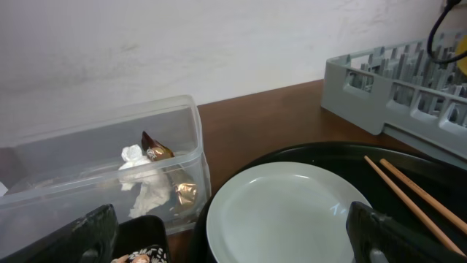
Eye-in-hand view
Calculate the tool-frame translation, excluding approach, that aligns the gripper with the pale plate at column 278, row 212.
right 56 mm and down 149 mm
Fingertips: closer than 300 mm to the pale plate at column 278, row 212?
yes
